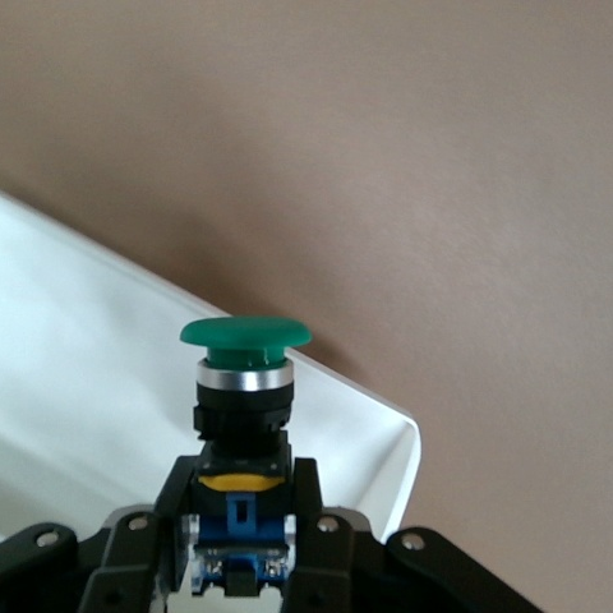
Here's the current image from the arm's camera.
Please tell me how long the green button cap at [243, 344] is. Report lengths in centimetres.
3 centimetres
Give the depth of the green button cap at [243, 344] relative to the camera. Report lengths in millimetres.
134 millimetres
